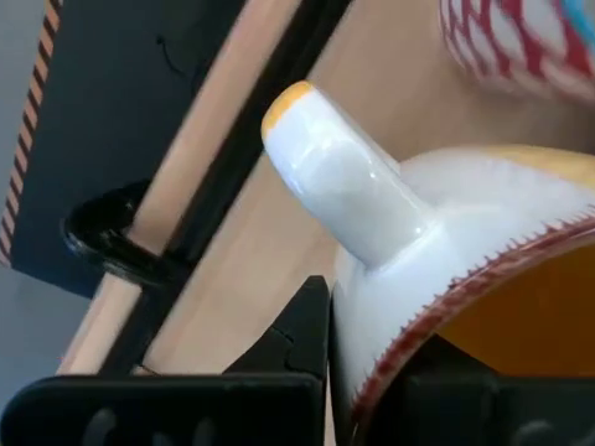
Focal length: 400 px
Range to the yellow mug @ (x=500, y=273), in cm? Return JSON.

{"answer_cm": 5.8}

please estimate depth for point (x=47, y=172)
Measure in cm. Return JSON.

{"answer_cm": 108.7}

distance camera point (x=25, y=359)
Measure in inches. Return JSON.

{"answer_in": 50.9}

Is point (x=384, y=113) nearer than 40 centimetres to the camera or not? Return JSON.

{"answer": true}

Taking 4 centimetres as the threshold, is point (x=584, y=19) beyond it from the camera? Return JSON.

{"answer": true}

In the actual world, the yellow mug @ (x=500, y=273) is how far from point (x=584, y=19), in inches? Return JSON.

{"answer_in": 2.1}

